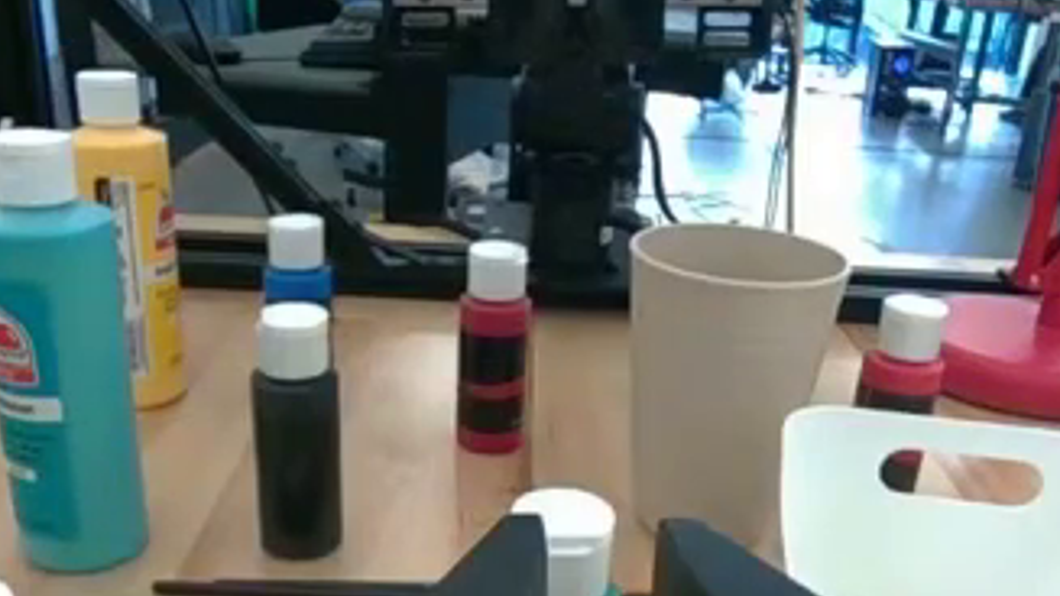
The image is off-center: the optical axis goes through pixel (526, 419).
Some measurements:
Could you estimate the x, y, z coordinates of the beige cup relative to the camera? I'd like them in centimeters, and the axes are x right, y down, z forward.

(8.4, -5.1, 40.1)

